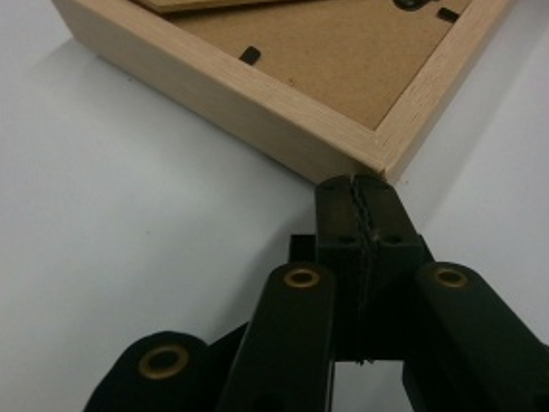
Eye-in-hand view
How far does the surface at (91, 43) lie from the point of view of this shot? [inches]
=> 5.9 inches
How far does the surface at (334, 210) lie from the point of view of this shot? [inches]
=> 3.3 inches
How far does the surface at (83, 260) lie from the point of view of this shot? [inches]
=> 4.9 inches
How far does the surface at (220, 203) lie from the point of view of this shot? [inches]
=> 5.1 inches
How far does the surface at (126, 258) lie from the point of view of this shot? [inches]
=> 4.9 inches
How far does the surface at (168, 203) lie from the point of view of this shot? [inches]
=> 5.2 inches
